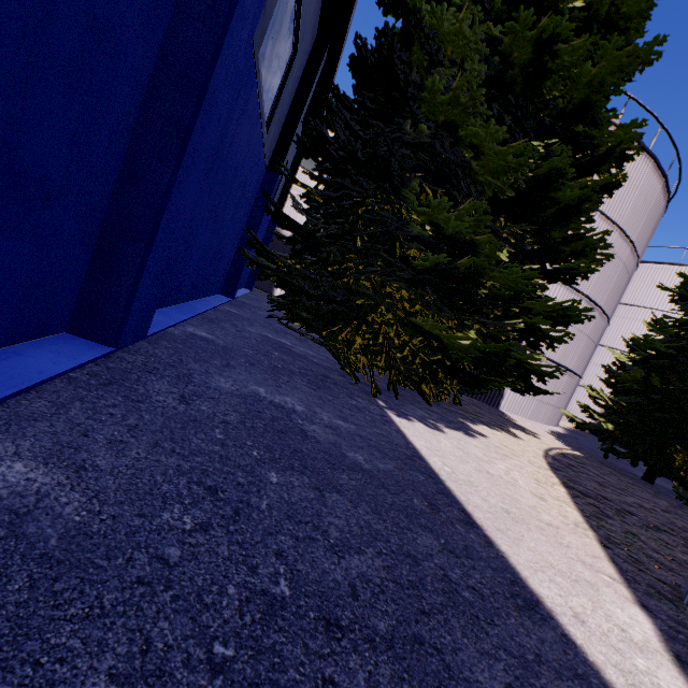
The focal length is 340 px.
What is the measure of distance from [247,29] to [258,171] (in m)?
7.87

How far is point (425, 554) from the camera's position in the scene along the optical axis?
2.54 m

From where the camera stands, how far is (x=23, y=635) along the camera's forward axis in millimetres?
1170

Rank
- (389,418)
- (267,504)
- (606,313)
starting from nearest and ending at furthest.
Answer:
1. (267,504)
2. (389,418)
3. (606,313)

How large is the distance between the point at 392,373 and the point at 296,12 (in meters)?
9.28

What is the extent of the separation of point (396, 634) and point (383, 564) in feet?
1.57

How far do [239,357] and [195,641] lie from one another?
4.64 m

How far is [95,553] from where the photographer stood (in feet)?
5.08

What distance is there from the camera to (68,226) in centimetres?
306

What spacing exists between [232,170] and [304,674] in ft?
29.1

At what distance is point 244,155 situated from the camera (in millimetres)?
8609

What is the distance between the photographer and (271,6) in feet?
20.5

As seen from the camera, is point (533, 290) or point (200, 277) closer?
point (533, 290)

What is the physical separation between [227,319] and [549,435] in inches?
473

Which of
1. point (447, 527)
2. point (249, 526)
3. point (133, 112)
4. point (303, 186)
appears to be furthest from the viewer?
point (303, 186)

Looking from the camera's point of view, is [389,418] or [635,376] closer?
[389,418]

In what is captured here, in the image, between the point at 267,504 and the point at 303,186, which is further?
the point at 303,186

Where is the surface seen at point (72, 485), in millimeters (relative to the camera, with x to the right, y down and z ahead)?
(-1465, 763, 1856)

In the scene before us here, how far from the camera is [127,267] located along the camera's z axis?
3688 mm

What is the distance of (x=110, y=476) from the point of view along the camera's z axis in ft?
6.64

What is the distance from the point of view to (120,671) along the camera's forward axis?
118 centimetres

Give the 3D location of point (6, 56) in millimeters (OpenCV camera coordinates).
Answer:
(-1933, -1649, 1973)

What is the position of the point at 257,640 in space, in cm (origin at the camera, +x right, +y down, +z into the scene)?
(-37, 126, 147)
